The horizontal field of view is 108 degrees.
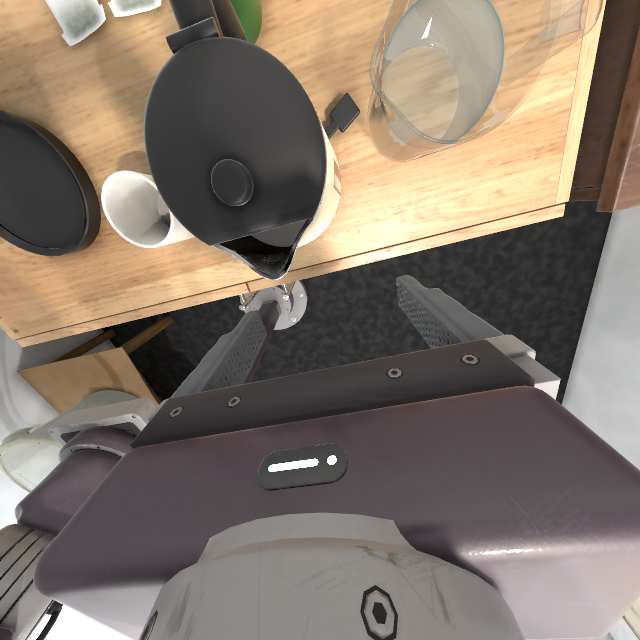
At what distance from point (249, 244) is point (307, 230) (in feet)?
0.307

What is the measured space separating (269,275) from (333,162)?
0.380 feet

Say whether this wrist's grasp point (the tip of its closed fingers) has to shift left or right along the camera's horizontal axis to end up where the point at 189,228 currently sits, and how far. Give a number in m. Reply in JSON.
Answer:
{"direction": "left", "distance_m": 0.101}

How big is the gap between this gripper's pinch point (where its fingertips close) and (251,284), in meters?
0.251

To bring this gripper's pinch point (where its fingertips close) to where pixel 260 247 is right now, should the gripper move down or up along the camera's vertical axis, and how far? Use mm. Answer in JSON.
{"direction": "up", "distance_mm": 71}

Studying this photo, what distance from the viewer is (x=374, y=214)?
34.3cm

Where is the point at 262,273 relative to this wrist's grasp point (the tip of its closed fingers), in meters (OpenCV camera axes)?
(-0.053, -0.028, 0.001)

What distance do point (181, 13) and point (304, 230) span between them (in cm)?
13.2

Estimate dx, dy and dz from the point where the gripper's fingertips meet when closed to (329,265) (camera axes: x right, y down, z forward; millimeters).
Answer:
(10, -80, 194)

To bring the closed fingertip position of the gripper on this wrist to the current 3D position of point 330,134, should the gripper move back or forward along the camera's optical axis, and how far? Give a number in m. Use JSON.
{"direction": "forward", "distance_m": 0.098}

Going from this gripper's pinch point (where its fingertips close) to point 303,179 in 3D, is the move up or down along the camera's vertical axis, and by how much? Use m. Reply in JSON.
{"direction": "up", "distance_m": 0.082}

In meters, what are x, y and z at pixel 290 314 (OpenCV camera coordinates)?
(-0.163, -0.030, 1.271)

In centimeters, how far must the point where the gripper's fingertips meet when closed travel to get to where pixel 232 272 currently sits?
26.3

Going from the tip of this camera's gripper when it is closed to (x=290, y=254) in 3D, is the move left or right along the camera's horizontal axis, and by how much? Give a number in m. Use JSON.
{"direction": "left", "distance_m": 0.029}

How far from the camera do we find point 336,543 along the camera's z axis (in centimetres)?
3.1

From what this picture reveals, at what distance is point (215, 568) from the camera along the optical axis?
3.1cm

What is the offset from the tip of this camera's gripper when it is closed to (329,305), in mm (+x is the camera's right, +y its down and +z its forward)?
(47, -71, 1106)

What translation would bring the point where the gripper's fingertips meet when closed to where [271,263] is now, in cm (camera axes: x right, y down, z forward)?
(-4.8, -3.8, 1.2)

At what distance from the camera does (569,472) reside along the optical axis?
36 millimetres

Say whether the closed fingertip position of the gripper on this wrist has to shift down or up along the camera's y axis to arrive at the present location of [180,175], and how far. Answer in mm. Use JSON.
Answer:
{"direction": "up", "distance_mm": 84}
